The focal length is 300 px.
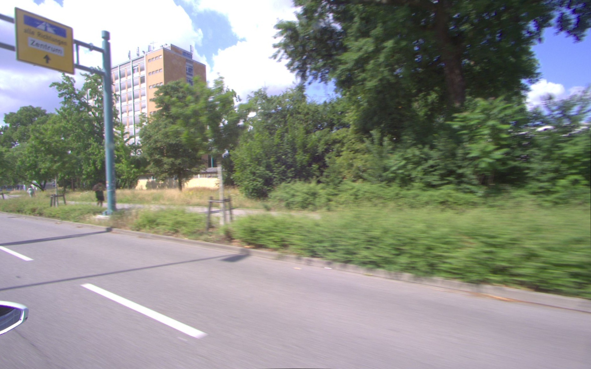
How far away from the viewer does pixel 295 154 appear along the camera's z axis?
2214cm

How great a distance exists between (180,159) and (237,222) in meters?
22.6

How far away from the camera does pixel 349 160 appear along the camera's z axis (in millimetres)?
22685

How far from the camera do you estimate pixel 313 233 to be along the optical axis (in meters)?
6.23

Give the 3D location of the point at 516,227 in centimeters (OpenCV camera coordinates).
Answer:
(331, 54, 453)

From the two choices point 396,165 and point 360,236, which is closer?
point 360,236

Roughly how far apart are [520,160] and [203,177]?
1493 inches

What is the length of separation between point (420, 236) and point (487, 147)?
21.6 ft

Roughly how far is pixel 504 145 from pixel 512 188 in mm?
1452

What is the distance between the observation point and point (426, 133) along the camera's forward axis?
13999 mm

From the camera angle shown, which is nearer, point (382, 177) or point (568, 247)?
point (568, 247)

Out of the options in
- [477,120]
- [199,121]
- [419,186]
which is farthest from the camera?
[419,186]

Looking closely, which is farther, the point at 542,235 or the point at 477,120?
the point at 477,120

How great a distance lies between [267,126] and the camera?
22330 millimetres

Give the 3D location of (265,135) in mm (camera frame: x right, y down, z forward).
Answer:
(-2062, -3529, 20293)

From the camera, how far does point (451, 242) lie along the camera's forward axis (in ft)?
15.6

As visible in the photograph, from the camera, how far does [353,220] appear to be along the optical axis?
5.91m

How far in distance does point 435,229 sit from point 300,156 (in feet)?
52.7

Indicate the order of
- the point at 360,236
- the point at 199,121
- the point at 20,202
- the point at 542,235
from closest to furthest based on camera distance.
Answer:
the point at 542,235 → the point at 360,236 → the point at 199,121 → the point at 20,202

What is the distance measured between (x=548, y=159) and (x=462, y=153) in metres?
2.56

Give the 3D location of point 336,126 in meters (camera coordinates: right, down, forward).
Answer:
(3.74, -5.64, 28.04)

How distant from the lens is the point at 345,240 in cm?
553

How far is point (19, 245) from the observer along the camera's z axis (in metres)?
8.07
